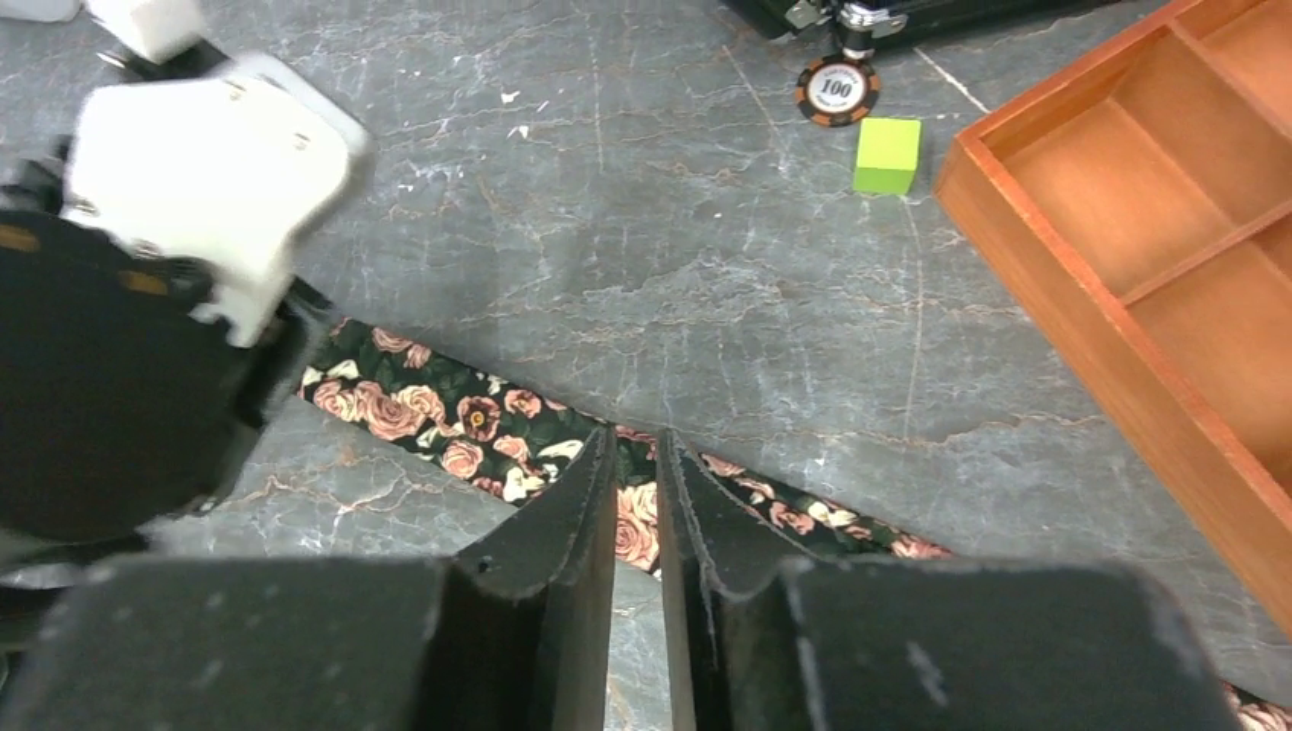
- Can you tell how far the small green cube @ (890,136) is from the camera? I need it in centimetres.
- around 29.0 cm
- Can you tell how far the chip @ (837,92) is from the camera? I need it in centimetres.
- around 32.3 cm
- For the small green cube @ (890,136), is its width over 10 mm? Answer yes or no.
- yes
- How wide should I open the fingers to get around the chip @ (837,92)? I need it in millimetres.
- around 39 mm
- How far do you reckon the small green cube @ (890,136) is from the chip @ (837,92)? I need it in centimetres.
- around 4.9 cm
